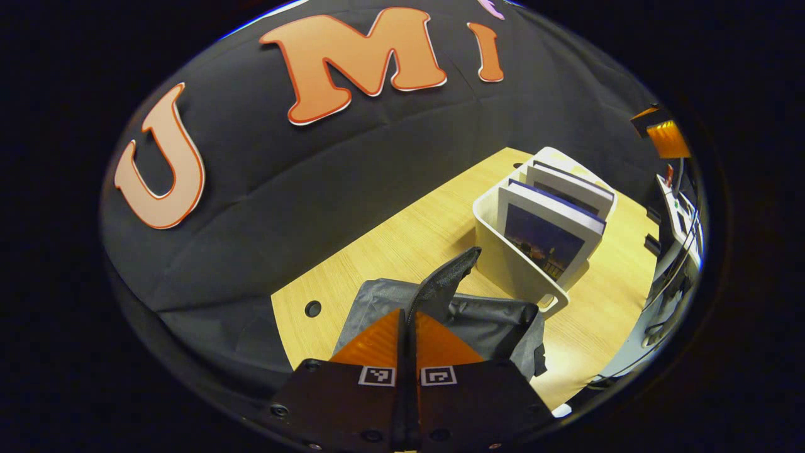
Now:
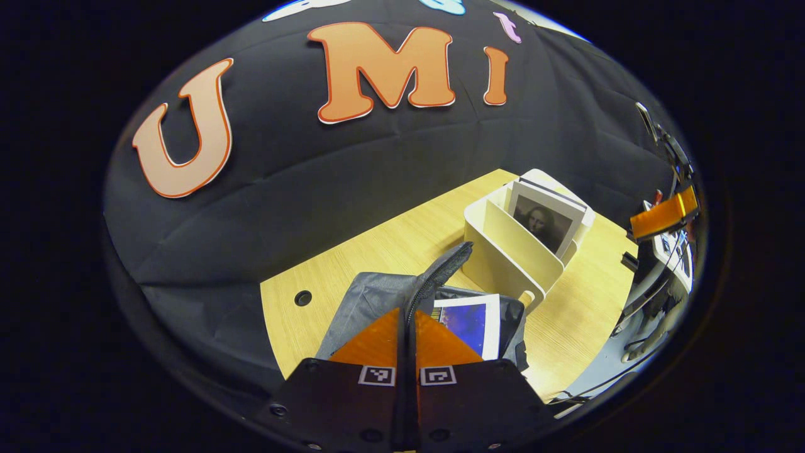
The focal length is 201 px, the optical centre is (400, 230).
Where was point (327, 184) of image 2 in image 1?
[317, 188]
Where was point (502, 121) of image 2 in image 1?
[502, 98]
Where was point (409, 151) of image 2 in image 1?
[403, 140]
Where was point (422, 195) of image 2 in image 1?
[427, 186]
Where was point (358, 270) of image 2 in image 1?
[365, 275]
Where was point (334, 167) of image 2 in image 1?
[320, 170]
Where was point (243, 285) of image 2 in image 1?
[255, 300]
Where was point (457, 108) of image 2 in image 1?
[451, 87]
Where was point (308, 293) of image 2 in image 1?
[317, 303]
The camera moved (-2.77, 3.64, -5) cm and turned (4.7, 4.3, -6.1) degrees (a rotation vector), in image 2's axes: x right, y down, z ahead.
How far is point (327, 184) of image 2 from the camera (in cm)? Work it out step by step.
Match in image 1: (317, 188)
Lens distortion: too large to triangulate
Depth ~ 45.8 cm
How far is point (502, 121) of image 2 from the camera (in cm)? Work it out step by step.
Match in image 1: (502, 98)
Lens distortion: too large to triangulate
Depth ~ 61.5 cm
